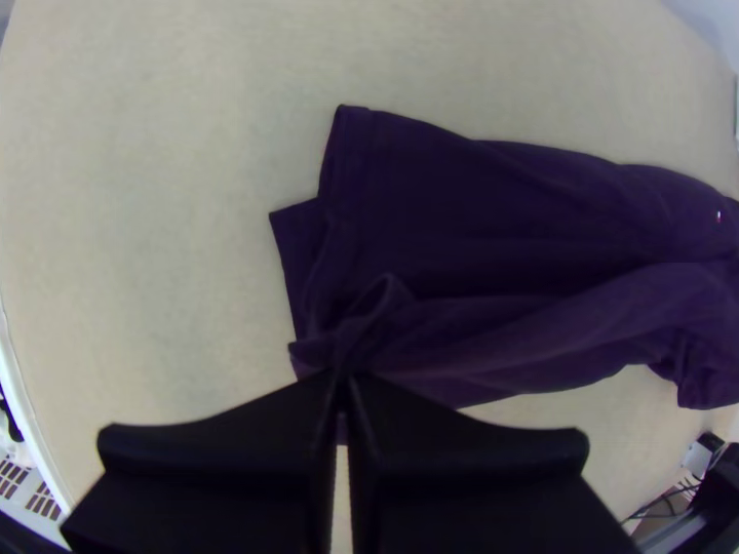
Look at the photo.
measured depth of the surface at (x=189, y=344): 210 millimeters
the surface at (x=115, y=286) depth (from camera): 194 millimeters
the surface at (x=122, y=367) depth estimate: 204 millimeters
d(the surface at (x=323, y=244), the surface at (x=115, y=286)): 147 millimeters
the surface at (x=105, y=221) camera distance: 185 millimeters
